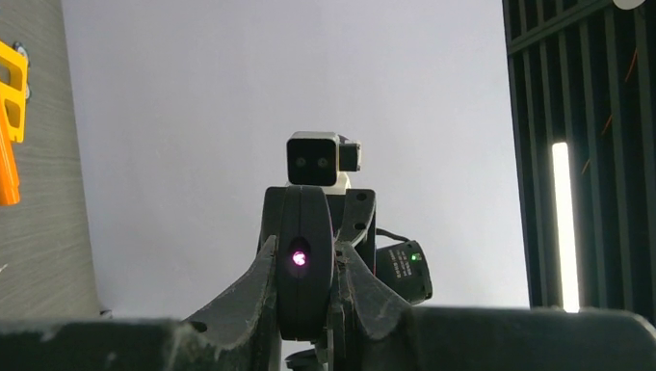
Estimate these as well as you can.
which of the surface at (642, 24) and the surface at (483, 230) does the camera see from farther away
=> surface at (642, 24)
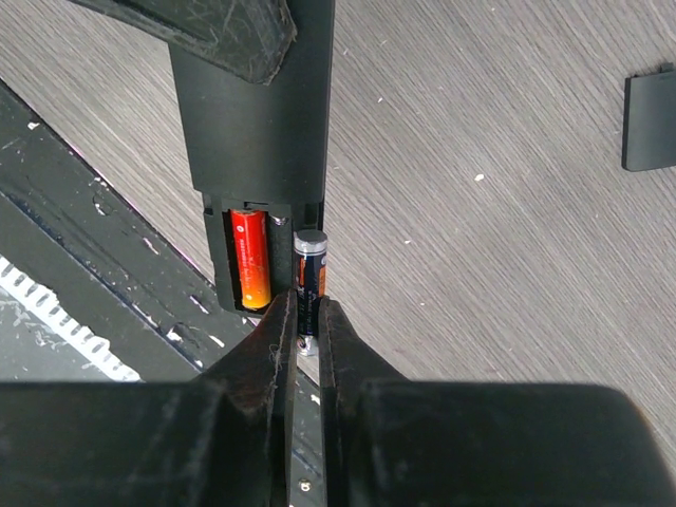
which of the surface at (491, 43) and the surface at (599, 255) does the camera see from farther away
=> surface at (599, 255)
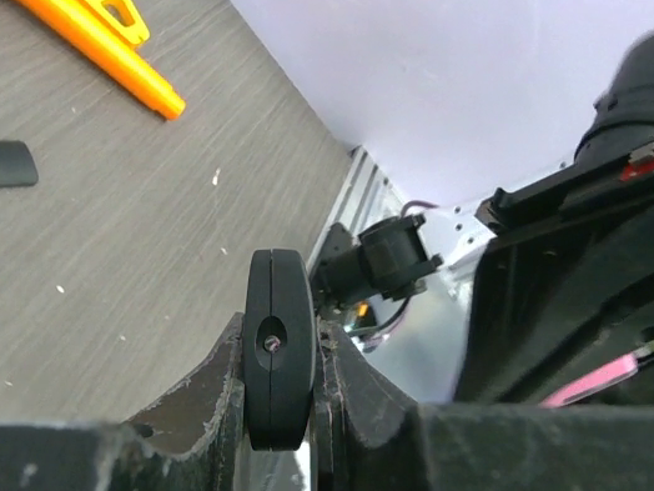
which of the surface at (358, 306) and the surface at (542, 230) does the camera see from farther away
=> surface at (358, 306)
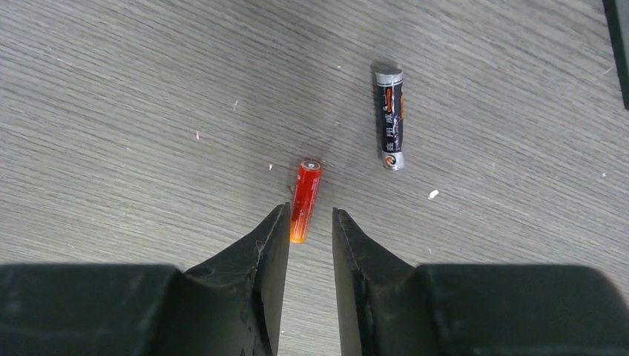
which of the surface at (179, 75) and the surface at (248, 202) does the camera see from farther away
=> surface at (248, 202)
